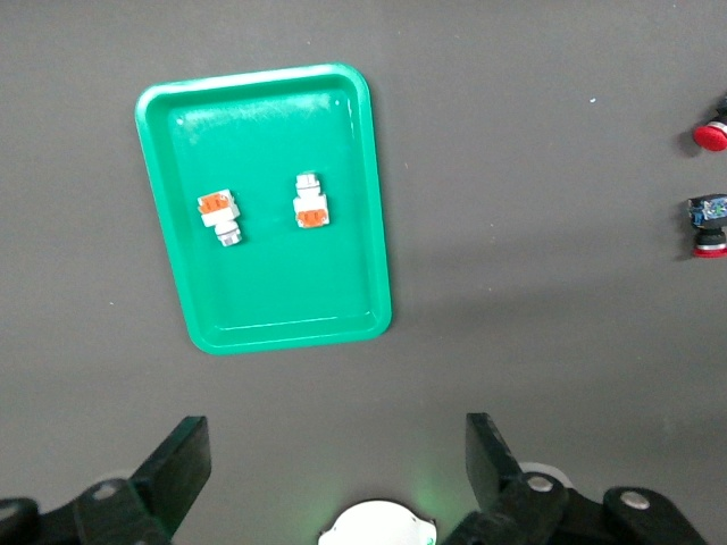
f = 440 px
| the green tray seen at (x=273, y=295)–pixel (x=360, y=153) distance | 21.6 centimeters |
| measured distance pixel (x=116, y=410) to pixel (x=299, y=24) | 57.3 centimeters |
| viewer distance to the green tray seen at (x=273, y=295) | 58.0 centimeters |
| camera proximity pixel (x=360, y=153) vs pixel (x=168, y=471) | pixel (x=168, y=471) |
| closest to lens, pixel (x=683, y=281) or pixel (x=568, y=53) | pixel (x=568, y=53) |
